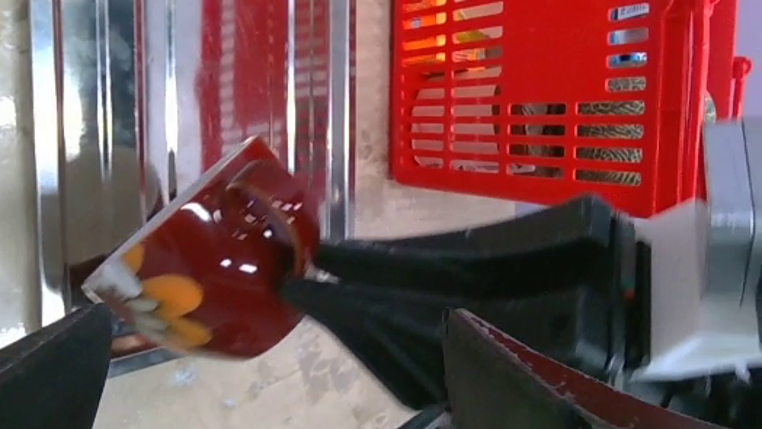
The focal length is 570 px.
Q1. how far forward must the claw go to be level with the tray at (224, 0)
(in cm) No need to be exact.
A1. Roughly 27 cm.

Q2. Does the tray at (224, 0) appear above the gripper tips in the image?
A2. Yes.

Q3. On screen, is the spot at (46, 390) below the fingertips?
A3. Yes.

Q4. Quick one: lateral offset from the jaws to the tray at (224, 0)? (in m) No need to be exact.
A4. Close to 0.04 m left.

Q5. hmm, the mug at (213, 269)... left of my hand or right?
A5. Should be left.

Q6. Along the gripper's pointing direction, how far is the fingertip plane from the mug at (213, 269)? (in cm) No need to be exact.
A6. 5 cm or so.

